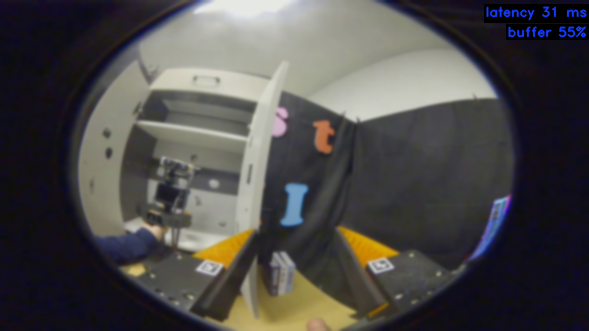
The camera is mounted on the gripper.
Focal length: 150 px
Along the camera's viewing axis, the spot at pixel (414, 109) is 69.6cm out.
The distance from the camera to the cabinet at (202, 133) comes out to 39.7cm.
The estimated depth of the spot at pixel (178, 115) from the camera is 52.4cm.
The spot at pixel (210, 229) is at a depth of 59.9cm.
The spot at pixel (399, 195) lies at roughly 70.7cm from the camera.
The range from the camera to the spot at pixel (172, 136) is 43.0cm.
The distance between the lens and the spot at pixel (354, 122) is 116.9cm.
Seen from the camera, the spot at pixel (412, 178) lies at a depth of 66.0cm.
